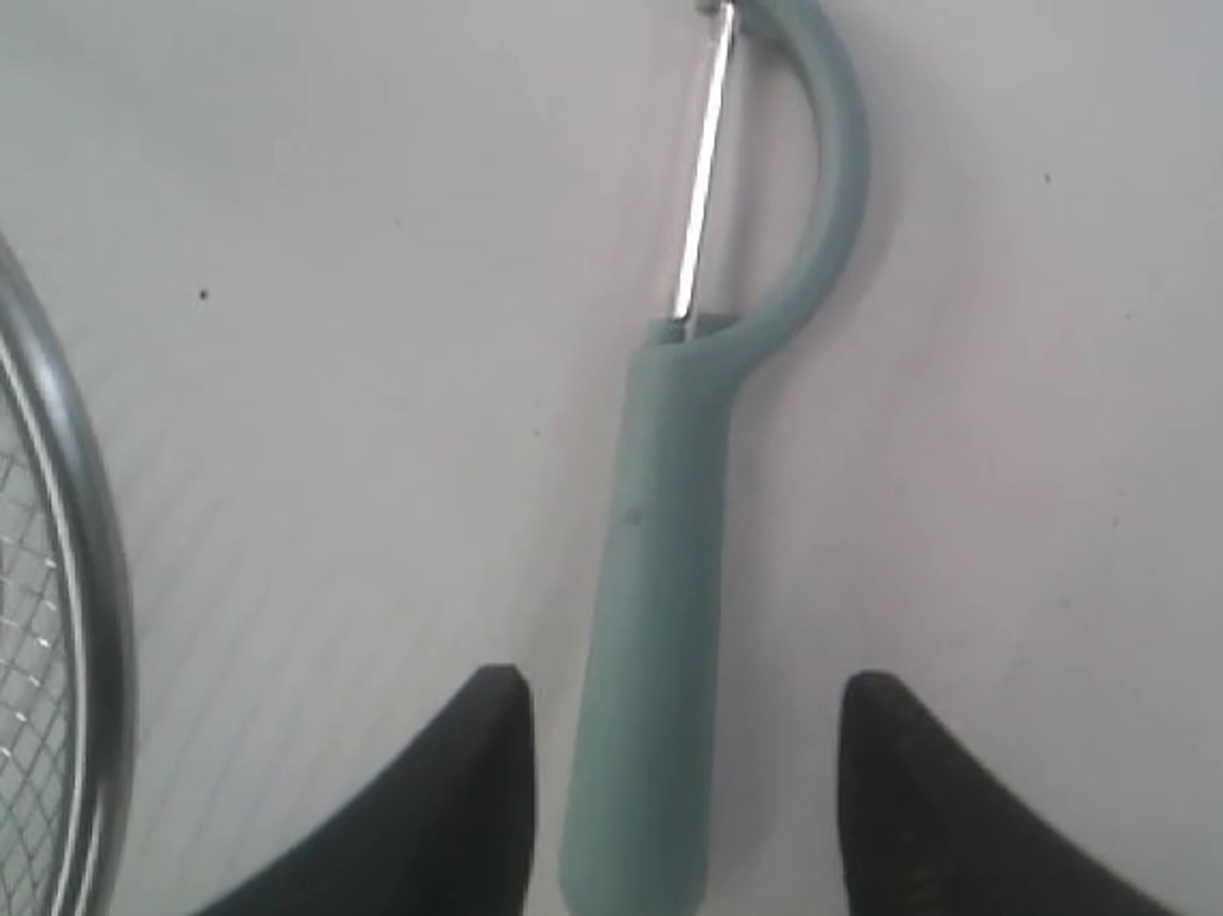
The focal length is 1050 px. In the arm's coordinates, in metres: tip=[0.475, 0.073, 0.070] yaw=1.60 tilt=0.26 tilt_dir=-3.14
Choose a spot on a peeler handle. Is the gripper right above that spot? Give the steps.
Peeler handle: at (636, 831)
Spot straight below the gripper: (687, 655)
Offset right in the picture ≈ -0.008 m
Offset up in the picture ≈ -0.028 m
Picture right, in the arm's axes = (cos(yaw), sin(yaw)) = (cos(1.60), sin(1.60)) = (-0.029, 1.000)
Picture up, in the arm's axes = (-sin(yaw), cos(yaw)) = (-1.000, -0.029)
Move = offset right · picture right + offset up · picture up = -0.008 · (-0.029, 1.000) + (-0.028) · (-1.000, -0.029) = (0.028, -0.007) m
Target = tip + move = (0.475, 0.073) + (0.028, -0.007) = (0.503, 0.066) m
Length of the move = √(0.028² + (-0.007)²) = 0.029 m
Lined up (within 0.02 m)? 0.029 ≥ 0.02, so no
